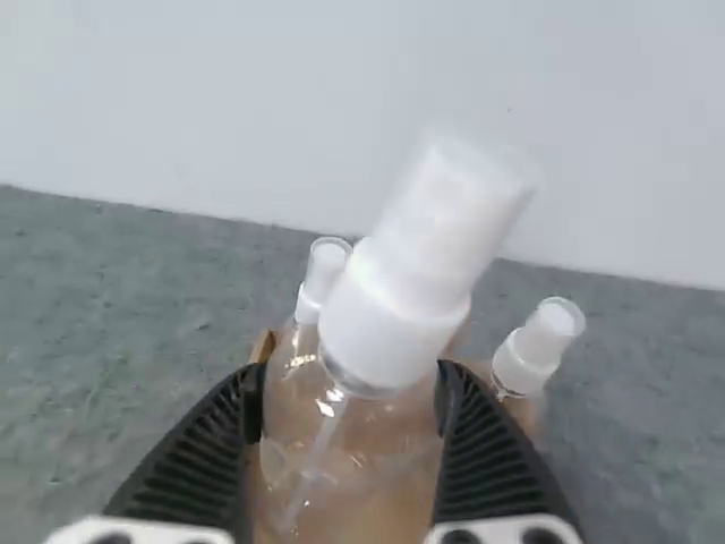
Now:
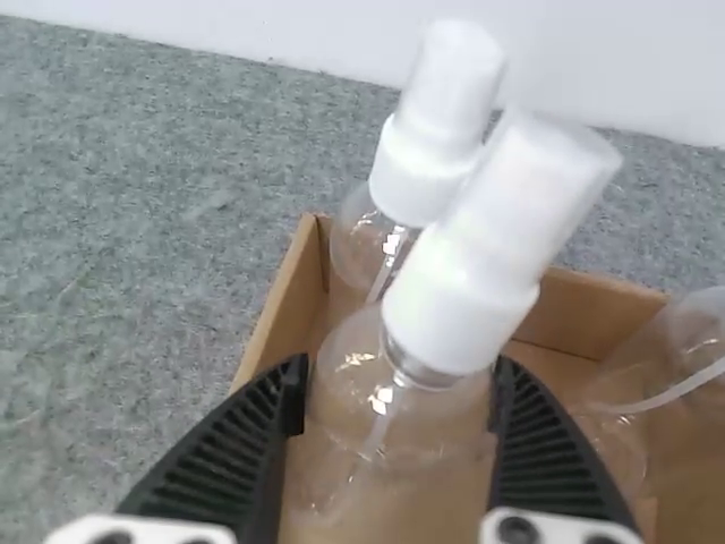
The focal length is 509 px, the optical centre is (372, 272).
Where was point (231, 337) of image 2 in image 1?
hidden
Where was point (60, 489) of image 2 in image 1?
hidden
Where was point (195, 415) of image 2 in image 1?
hidden
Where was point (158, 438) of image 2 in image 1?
hidden
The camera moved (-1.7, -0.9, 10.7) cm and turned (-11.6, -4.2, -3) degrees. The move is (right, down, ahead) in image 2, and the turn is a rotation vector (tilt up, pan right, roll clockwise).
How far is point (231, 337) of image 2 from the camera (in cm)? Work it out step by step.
In image 1: hidden, so can't triangulate
Estimated depth: about 20.3 cm
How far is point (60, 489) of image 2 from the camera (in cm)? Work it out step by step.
In image 1: hidden, so can't triangulate
Estimated depth: about 17.0 cm
